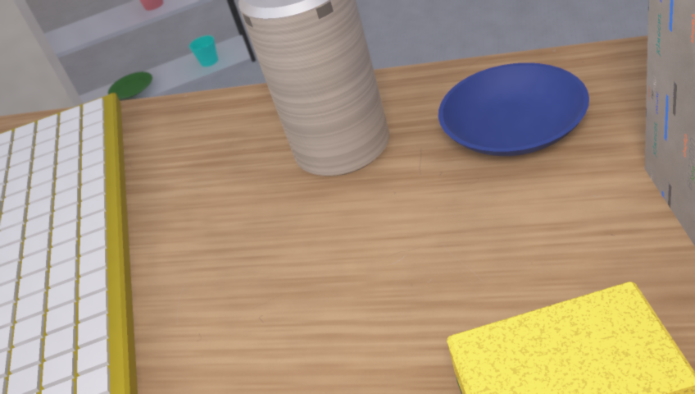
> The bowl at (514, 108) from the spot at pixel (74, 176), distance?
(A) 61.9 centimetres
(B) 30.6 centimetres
B
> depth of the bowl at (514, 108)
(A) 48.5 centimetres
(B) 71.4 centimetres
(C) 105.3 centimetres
A
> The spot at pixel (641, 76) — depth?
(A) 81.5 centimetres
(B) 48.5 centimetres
B
